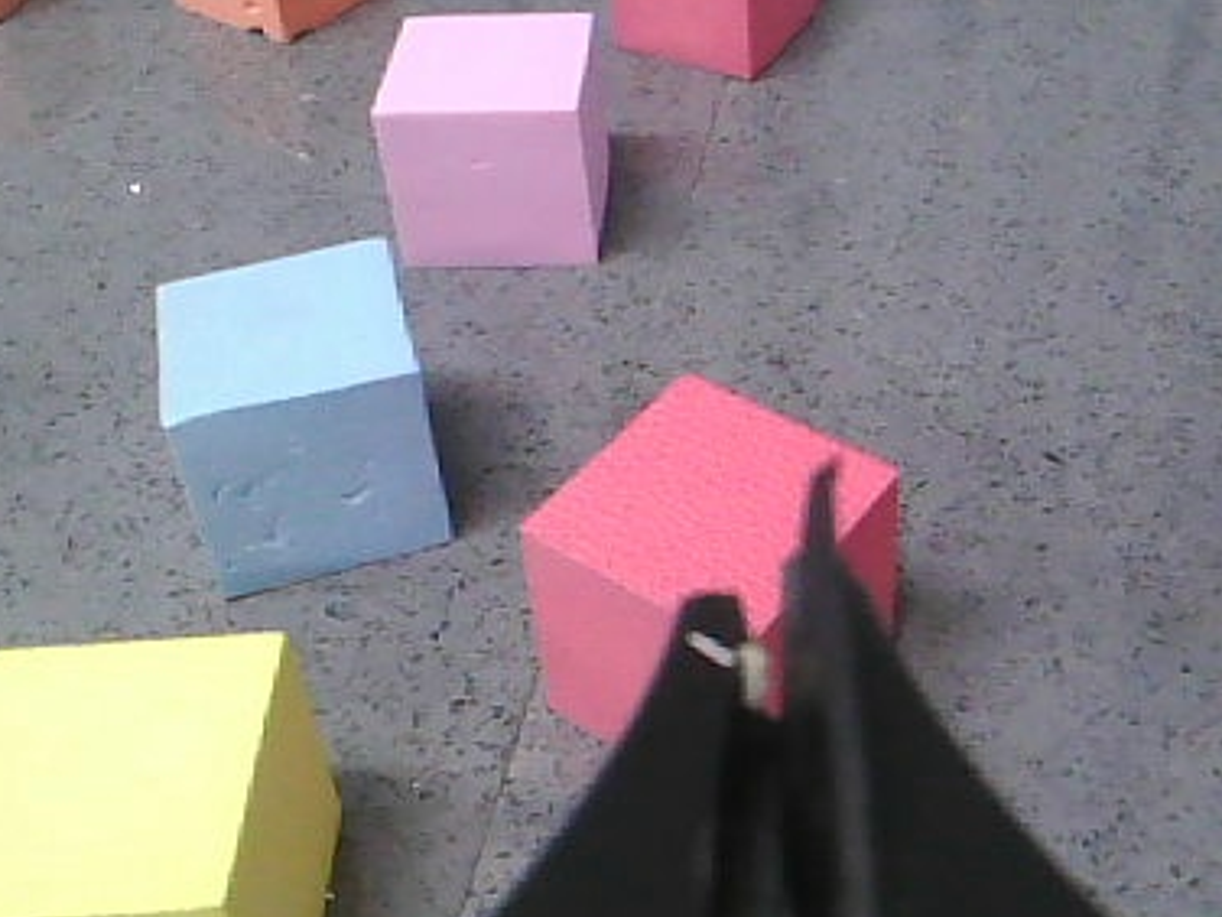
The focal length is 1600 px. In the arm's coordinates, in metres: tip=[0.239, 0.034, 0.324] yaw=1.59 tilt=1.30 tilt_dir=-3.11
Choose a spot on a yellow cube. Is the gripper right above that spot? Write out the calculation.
Yellow cube: pixel (102, 902)
Where the gripper would land: below the image
Gap right in the image ~ -0.124 m
Gap up in the image ~ 0.085 m
Image right, in the arm's axes = (cos(yaw), sin(yaw)) = (cos(1.59), sin(1.59)) = (-0.019, 1.000)
Image up, in the arm's axes = (-sin(yaw), cos(yaw)) = (-1.000, -0.019)
Move = gap right * image right + gap up * image up = -0.124 * (-0.019, 1.000) + 0.085 * (-1.000, -0.019) = (-0.083, -0.126) m
Target = tip + move = (0.239, 0.034) + (-0.083, -0.126) = (0.156, -0.092) m
Length of the move = sqrt((-0.083)**2 + (-0.126)**2) = 0.151 m
Lined up (within 0.02 m)? 0.151 >= 0.02, so no
